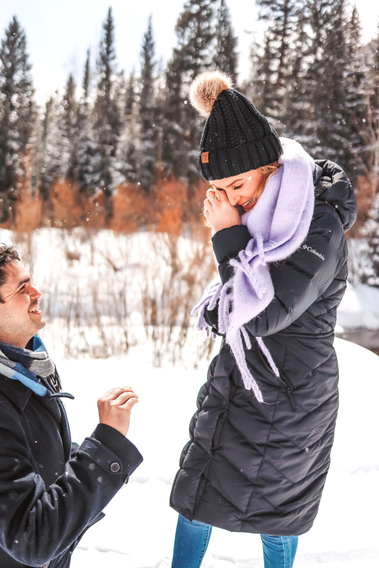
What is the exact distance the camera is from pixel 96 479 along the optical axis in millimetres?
754

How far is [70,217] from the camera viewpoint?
13977 millimetres

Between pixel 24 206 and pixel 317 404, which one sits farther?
pixel 24 206

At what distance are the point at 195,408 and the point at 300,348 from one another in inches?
67.8

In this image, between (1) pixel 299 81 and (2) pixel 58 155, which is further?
(2) pixel 58 155

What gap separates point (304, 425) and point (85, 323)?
12.7ft

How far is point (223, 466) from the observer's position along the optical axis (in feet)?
4.07

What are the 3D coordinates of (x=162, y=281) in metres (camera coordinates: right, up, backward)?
(-0.33, 0.02, -4.68)

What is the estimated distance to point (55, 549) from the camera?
707 millimetres

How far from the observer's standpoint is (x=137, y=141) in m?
19.8

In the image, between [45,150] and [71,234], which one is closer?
[71,234]

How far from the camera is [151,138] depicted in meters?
19.5

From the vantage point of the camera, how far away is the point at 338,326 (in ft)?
29.1

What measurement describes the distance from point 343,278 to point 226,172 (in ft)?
1.74

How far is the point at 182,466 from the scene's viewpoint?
1.31m

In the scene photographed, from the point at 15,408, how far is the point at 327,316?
95 centimetres

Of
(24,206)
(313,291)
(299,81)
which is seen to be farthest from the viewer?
(299,81)

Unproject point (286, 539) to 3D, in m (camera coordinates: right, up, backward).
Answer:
(0.33, -0.87, -1.28)

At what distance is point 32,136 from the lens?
635 inches

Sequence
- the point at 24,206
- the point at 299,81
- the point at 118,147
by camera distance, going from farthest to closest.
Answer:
the point at 118,147 → the point at 299,81 → the point at 24,206

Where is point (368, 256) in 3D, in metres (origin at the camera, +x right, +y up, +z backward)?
(4.93, 0.75, -10.45)

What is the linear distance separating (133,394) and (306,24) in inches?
539

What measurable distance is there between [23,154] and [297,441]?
16.3m
